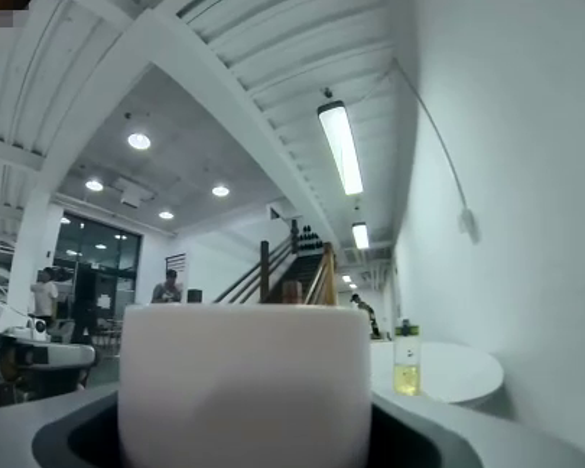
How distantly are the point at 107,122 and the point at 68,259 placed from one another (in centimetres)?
469.7

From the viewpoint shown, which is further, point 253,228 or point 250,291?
point 253,228

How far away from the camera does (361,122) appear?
2000 millimetres

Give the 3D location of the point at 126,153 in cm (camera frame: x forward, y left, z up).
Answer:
(494.1, 441.2, 245.7)

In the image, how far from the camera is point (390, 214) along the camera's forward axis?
12.491 feet

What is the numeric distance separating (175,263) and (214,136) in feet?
17.05

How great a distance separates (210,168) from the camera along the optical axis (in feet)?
20.43

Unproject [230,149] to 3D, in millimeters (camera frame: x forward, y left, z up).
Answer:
(5599, 1561, 2285)

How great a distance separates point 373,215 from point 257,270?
99.84 inches

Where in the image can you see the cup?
(246, 444)

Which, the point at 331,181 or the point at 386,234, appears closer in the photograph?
the point at 331,181

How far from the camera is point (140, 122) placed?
13.785 ft

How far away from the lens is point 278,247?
18.863ft

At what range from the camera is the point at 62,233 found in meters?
4.85

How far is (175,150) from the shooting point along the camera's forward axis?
17.382ft

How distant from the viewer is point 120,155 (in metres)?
4.90

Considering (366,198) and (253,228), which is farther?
(253,228)

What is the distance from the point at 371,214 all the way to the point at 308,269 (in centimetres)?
276.6
